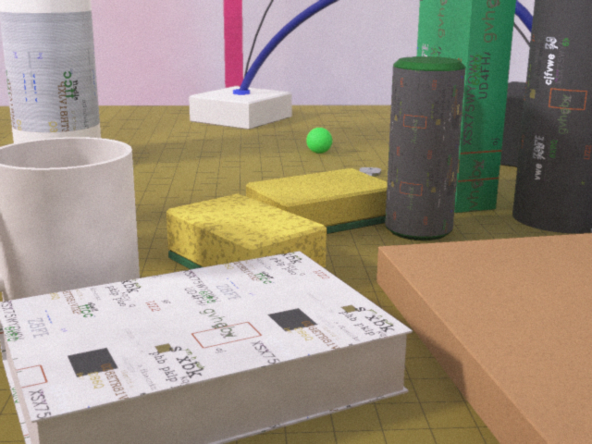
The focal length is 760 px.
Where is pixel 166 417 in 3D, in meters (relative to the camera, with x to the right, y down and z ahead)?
(-0.054, 0.082, 0.317)

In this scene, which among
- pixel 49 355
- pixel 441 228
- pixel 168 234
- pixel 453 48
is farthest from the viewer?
pixel 453 48

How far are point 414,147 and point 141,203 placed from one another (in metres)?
0.253

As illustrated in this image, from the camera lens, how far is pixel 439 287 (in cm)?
43.3

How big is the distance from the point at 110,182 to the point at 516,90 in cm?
53.9

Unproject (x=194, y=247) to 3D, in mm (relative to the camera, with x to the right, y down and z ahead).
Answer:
(-68, 17, 511)

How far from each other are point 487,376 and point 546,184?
0.296 m

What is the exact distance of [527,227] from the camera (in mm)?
617

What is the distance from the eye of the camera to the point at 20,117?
75.8cm

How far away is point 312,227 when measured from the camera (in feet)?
1.632

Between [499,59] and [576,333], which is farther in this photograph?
[499,59]

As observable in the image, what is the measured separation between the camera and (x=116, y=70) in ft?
9.286

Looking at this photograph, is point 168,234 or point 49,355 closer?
point 49,355

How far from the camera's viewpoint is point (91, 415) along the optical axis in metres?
0.301

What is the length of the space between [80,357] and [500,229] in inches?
14.98

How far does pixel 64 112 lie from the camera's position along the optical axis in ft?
2.478

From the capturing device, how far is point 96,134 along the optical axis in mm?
794
